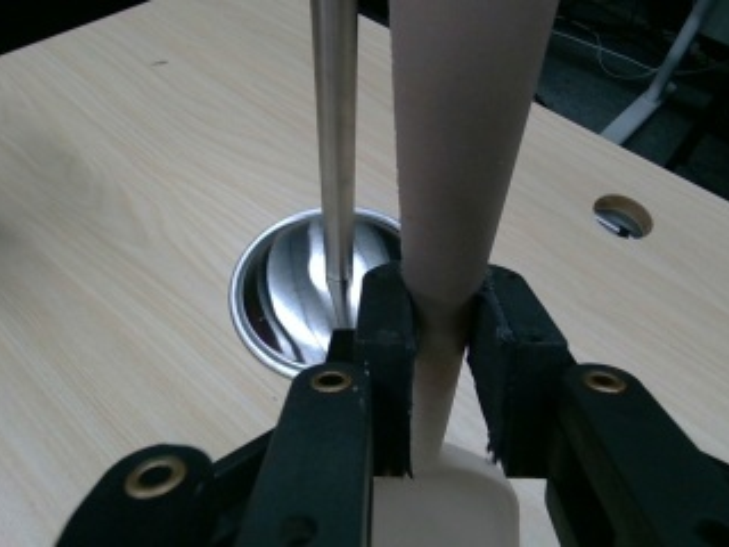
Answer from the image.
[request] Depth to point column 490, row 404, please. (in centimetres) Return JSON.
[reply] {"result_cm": 8}
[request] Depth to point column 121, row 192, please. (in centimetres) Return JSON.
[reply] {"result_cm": 40}
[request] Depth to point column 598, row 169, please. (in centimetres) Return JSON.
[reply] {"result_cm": 42}
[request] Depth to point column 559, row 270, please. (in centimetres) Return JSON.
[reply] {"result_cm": 36}
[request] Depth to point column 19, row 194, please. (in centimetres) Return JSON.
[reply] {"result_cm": 39}
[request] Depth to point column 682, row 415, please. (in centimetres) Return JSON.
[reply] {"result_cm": 29}
